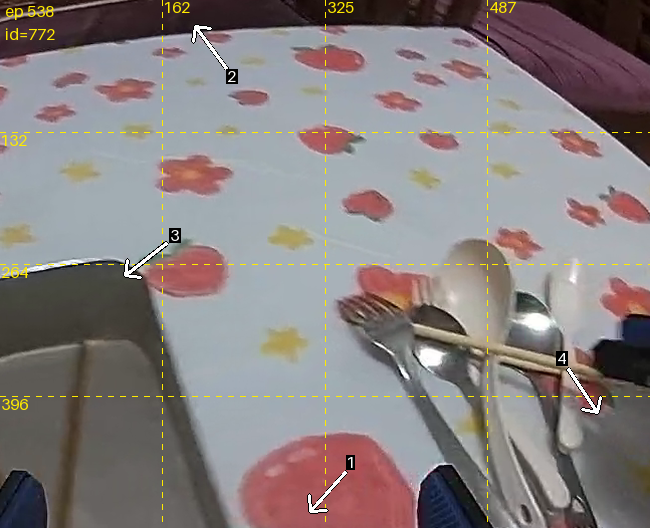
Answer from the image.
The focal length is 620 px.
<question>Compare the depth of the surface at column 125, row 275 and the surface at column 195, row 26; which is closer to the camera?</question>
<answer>The surface at column 125, row 275 is closest.</answer>
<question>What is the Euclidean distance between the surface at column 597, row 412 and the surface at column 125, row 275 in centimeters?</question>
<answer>They're about 26.5 cm apart.</answer>
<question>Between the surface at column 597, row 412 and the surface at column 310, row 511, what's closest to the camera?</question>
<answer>Going with the surface at column 310, row 511.</answer>
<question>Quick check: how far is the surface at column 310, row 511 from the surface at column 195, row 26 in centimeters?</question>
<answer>About 97.0 cm apart.</answer>
